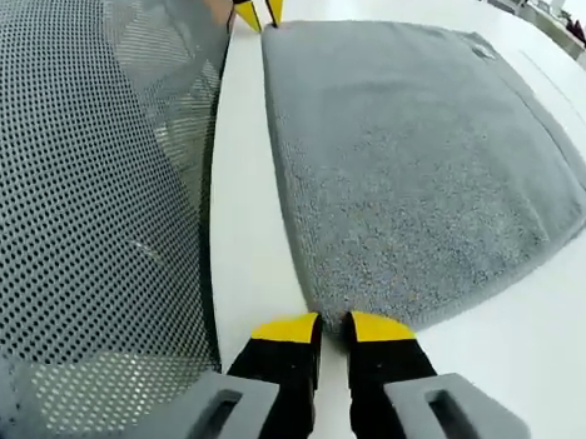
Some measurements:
Would the towel seen at (412, 154) be farther from the viewpoint than the point at (278, 253)? Answer yes or no.
Answer:
yes
i need the depth for the point at (242, 95)
In inches, please. Digits only.
Answer:
8.1
Which is farther from the spot the photo was taken from, the point at (447, 213) or the point at (178, 377)?
Answer:
point at (447, 213)
Depth reading at the point at (485, 216) (inches)? Digits only.
Answer:
5.8
Calculate the distance from the point at (447, 213) to the towel seen at (412, 154). In inches, please. Digits only.
Answer:
2.0
Could you estimate how far the point at (505, 255) is from the camera (inches)? Digits only.
Answer:
5.3
what is distance of the point at (194, 223) to the camera
In inches, please. Digits only.
Answer:
6.3
